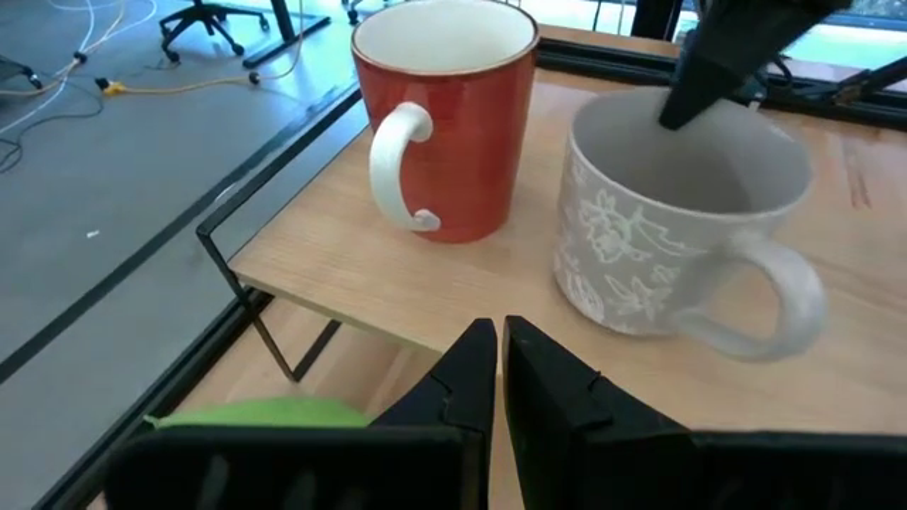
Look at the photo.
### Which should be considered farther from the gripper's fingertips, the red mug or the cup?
The red mug

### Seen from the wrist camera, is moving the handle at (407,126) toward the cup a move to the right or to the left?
Right

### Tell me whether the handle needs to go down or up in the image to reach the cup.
Down

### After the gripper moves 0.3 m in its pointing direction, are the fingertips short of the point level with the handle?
Nope

